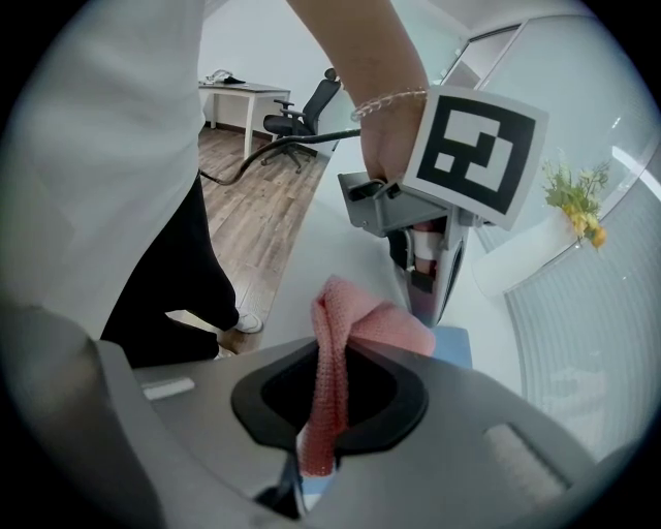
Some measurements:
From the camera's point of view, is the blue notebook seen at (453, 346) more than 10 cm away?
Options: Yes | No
Yes
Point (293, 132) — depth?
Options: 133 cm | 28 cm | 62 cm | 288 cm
133 cm
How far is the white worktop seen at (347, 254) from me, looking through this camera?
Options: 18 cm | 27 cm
18 cm
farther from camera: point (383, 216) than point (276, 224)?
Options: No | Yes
No
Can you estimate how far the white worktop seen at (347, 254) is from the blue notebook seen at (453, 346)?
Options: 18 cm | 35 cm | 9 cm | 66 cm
18 cm
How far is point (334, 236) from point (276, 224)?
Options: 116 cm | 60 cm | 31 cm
116 cm
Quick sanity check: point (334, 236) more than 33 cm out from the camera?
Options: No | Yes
No
